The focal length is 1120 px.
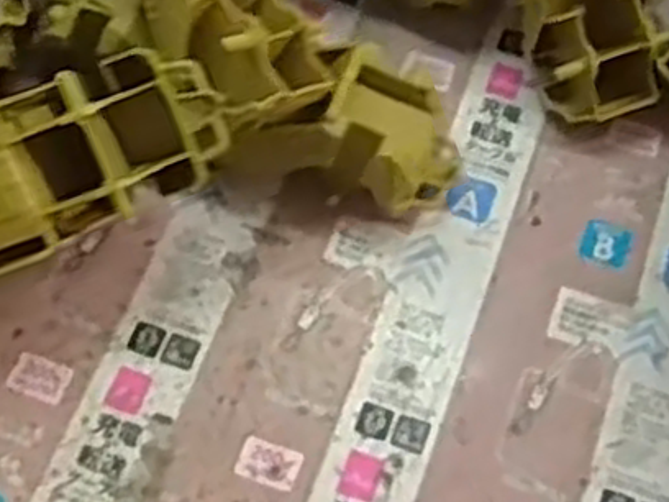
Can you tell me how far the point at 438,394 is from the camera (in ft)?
1.428

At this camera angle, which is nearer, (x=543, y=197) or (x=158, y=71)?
(x=158, y=71)

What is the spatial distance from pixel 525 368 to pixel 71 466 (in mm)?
179

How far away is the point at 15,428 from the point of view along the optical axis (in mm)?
429

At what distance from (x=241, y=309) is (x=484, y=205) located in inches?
4.40

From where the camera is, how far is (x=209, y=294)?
1.486ft

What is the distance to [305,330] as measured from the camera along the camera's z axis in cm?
44.6

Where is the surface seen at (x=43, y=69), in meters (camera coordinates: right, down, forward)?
(-0.120, -0.075, 0.461)

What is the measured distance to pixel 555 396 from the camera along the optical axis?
436mm

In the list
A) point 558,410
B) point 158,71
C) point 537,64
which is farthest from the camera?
point 537,64

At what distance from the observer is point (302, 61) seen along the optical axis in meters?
0.431

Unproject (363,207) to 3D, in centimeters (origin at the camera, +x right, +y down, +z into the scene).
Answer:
(1.2, -1.8, 47.1)

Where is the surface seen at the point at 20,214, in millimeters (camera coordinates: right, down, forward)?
(-113, -13, 405)

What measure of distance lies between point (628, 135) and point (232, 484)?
0.226 meters

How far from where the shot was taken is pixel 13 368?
438 millimetres

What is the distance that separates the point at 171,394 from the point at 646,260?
20.2 cm

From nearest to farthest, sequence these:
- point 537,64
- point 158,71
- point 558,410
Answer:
1. point 158,71
2. point 558,410
3. point 537,64

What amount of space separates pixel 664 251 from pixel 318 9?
0.617ft

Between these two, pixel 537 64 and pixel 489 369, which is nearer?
pixel 489 369

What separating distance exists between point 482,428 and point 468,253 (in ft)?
0.247

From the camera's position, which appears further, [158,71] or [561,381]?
[561,381]

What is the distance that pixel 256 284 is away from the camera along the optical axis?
17.94 inches

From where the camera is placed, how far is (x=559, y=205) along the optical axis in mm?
472
